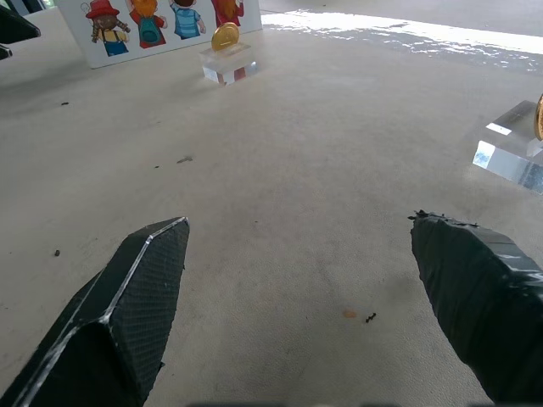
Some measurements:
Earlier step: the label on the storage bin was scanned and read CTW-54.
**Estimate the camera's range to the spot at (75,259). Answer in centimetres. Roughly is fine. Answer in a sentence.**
The camera is 14 centimetres from the spot at (75,259).

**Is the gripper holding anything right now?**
No, the gripper's jaws are open with nothing between them.

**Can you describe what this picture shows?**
Two black gripper jaws are open over a dull grey surface, with clear blocks holding gold round objects and a white card of colourful cartoon figures farther back.

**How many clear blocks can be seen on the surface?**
Two

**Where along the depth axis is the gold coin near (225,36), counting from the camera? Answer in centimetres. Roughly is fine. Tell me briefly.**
Close to 28 centimetres.

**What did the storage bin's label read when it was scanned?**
CTW-54

